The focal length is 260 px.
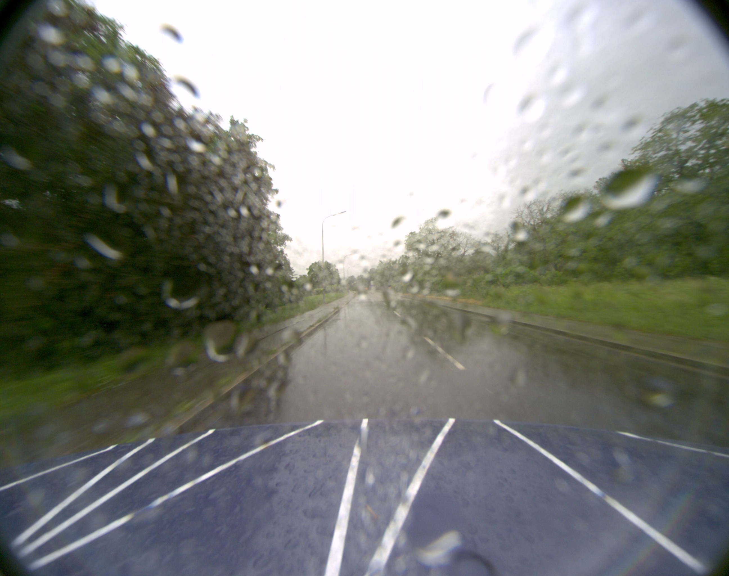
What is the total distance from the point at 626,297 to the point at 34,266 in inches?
631

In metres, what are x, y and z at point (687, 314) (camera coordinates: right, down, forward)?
(8.81, 0.64, 7.02)

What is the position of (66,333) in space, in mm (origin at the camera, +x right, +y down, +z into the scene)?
(-5457, 778, 4664)

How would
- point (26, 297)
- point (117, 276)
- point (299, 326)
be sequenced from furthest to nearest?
point (299, 326) → point (117, 276) → point (26, 297)

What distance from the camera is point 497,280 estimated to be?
20.8 metres

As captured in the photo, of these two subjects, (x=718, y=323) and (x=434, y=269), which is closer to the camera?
(x=718, y=323)

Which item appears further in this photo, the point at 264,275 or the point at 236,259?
the point at 264,275

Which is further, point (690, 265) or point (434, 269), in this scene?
point (434, 269)

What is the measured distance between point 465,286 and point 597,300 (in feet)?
53.5

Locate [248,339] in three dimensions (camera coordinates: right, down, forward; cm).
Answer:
(-371, 154, 810)

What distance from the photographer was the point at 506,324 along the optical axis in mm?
10217

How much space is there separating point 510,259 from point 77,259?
74.5 metres

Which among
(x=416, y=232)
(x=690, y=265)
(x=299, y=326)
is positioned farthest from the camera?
(x=416, y=232)

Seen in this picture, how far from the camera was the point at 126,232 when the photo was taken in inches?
234

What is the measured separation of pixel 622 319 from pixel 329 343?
29.7 ft

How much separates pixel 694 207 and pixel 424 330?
2171cm

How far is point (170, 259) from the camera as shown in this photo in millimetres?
4992

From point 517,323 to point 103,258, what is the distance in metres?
12.0

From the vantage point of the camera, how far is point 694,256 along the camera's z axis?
1818cm

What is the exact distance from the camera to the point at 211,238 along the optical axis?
5.72 metres

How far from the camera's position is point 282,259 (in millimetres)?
17179

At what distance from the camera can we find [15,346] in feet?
12.8

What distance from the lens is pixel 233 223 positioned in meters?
5.58
